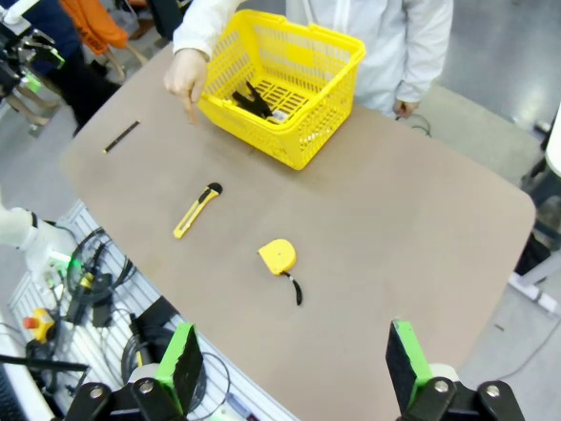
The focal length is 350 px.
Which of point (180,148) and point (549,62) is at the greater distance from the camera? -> point (549,62)
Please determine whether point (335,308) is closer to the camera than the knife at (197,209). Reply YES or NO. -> YES
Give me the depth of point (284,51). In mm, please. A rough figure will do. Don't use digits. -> seven hundred thirty-six millimetres
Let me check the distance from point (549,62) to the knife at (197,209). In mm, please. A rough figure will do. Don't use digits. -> two thousand six hundred sixty-nine millimetres
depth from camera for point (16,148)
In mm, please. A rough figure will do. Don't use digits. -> two thousand seven hundred twenty-six millimetres
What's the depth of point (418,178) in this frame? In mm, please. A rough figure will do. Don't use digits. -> six hundred forty-eight millimetres
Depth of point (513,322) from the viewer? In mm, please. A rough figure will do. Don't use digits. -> one thousand two hundred eighty millimetres
